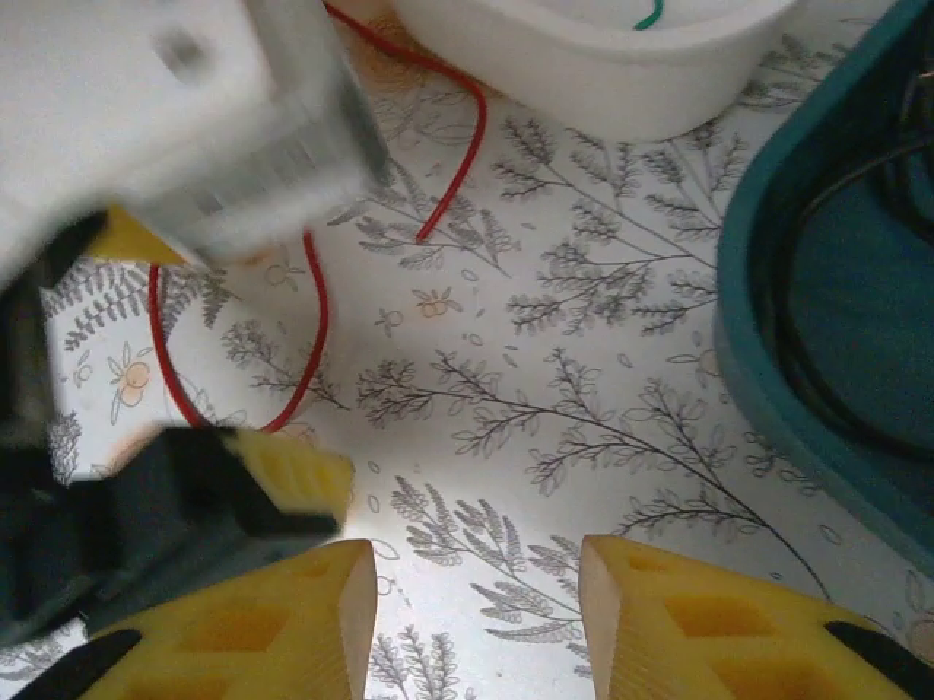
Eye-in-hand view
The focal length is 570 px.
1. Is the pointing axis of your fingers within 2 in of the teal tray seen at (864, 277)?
No.
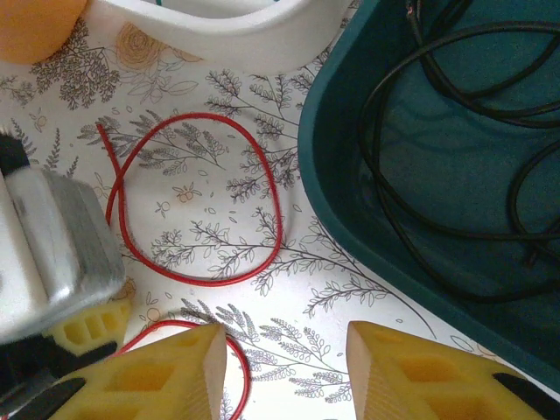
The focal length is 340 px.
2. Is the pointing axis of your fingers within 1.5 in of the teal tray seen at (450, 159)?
No.
